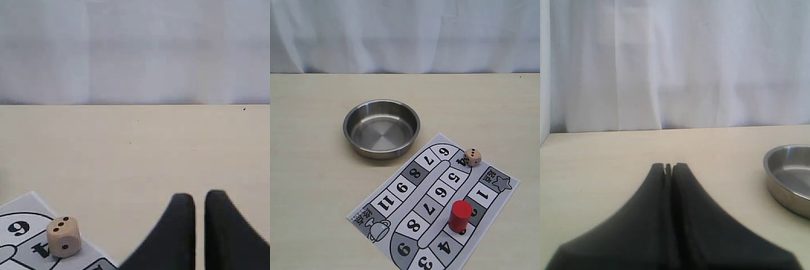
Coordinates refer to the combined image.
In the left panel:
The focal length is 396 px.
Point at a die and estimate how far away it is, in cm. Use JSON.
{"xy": [64, 236], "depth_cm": 38.3}
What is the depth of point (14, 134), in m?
0.62
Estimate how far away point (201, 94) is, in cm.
71.8
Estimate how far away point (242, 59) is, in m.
0.69
